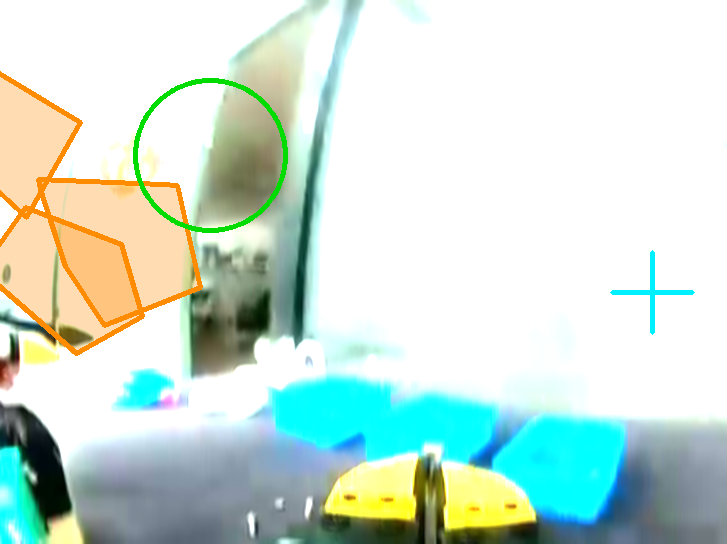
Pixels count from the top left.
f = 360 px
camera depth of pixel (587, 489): 23 centimeters
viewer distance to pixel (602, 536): 19 centimeters
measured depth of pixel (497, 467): 29 centimeters
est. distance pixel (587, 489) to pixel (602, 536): 5 centimeters
